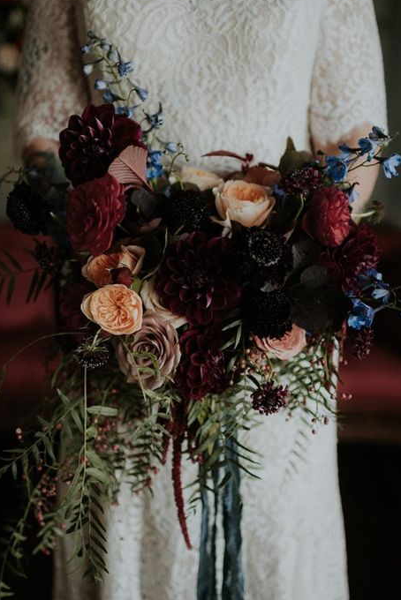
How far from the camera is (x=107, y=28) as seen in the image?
4.34 ft

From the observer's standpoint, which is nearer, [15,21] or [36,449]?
[36,449]

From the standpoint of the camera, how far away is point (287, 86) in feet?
4.42

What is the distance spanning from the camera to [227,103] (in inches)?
52.5

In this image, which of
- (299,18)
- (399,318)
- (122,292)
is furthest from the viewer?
(399,318)

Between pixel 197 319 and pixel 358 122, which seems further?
pixel 358 122

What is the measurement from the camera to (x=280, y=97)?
1.35 metres

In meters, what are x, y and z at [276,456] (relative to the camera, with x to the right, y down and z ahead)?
(0.15, 0.32, 1.39)

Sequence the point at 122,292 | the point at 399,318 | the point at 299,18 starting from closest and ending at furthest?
the point at 122,292 → the point at 299,18 → the point at 399,318

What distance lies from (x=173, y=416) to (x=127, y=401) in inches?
4.4

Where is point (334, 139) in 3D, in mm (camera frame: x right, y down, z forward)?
(274, -328, 1369)

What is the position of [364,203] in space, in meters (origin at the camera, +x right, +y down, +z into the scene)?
(0.33, -0.20, 1.37)

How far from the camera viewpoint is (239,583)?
1.37 metres

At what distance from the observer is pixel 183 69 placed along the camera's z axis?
4.36ft

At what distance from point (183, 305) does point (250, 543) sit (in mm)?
717

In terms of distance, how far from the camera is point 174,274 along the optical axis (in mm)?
952

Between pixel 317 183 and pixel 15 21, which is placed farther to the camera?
pixel 15 21

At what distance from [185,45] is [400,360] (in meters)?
1.91

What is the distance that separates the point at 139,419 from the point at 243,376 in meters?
0.24

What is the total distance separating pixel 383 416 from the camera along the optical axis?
283 cm

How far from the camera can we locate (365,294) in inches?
39.4

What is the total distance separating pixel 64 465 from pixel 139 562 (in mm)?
484

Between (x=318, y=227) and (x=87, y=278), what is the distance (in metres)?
0.35
